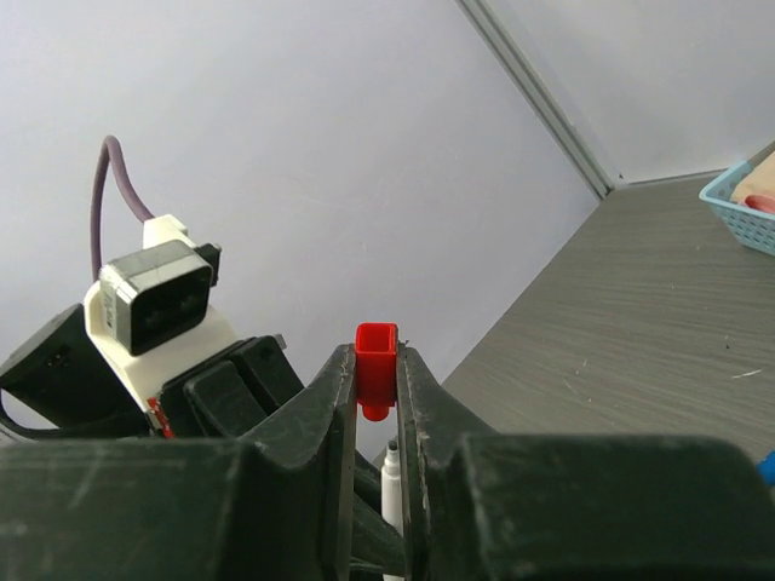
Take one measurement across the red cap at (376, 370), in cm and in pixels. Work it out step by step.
Physical span ≈ 3.1 cm
Opposite edges: (376, 323), (376, 420)
Span in pixels = 420 − 323 = 97 px
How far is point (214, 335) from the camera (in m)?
0.240
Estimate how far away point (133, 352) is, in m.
0.212
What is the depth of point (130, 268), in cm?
20.0
